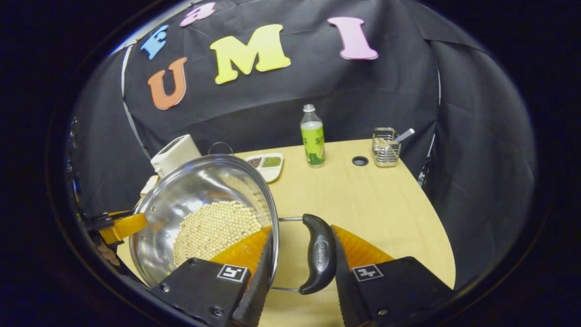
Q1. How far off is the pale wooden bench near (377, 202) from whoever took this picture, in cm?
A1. The depth is 32.5 cm.

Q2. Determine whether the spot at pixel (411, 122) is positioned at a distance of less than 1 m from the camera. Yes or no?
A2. yes

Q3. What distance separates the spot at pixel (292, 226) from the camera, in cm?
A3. About 32.3 cm from the camera.

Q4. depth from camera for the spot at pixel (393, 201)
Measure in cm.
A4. Close to 31.3 cm.

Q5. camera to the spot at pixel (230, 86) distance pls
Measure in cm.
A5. Roughly 61.8 cm.

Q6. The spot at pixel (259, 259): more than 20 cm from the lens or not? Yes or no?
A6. no

